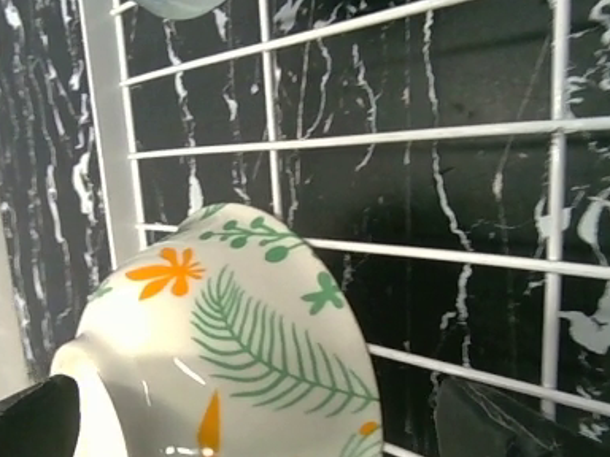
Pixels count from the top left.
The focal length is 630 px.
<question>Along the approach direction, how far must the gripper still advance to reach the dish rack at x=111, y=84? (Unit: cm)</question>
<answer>13.3 cm</answer>
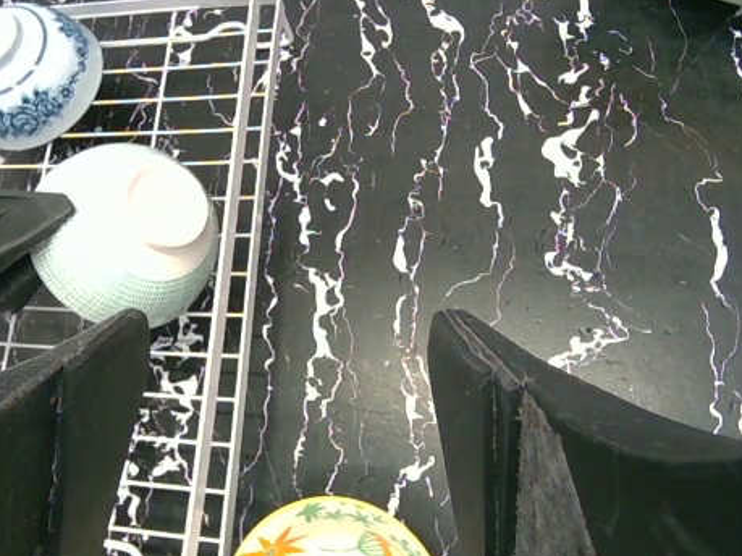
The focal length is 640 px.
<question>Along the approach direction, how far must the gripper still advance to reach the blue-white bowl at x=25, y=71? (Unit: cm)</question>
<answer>29.4 cm</answer>
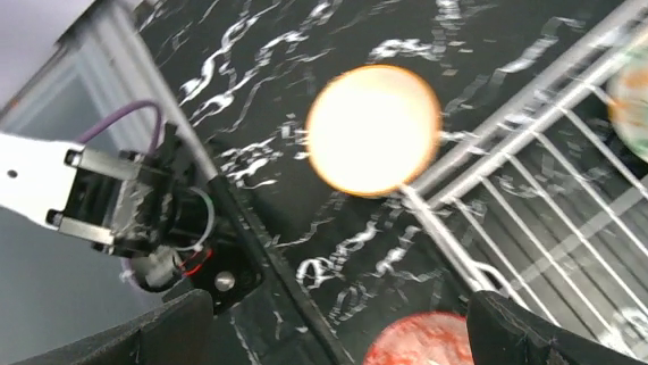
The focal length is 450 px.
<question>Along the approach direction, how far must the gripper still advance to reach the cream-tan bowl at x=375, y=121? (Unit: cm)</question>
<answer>24.1 cm</answer>
